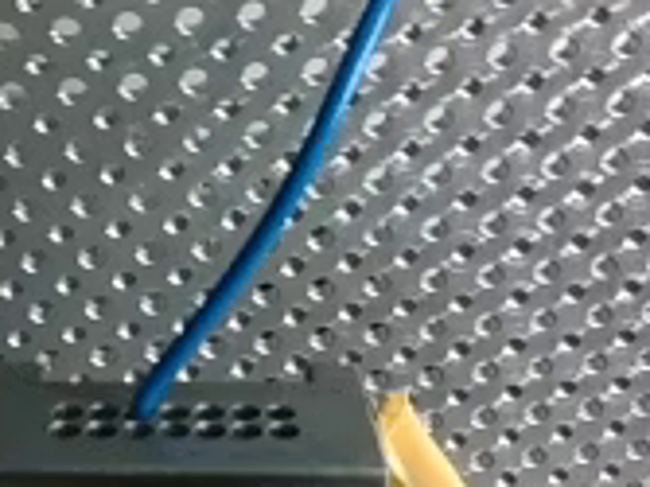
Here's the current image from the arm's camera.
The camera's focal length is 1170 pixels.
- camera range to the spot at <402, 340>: 43.5 cm
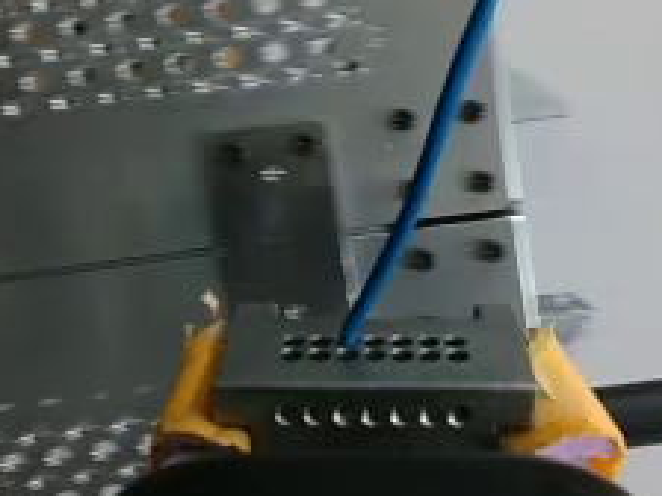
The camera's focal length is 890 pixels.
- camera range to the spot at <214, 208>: 37.9 cm
